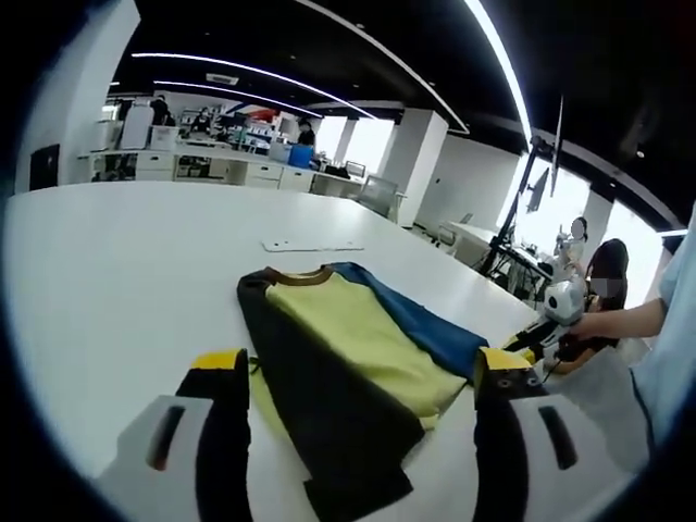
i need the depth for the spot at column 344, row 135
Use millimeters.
Around 5634 millimeters.
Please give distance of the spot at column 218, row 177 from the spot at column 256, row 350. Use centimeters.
It comes to 472.0 centimeters.
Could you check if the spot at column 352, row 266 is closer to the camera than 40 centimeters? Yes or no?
no
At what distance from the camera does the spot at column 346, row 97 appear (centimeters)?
It's 450.4 centimeters away.
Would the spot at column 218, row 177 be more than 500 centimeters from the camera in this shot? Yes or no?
no
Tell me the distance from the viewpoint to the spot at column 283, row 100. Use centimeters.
Roughly 500.7 centimeters.
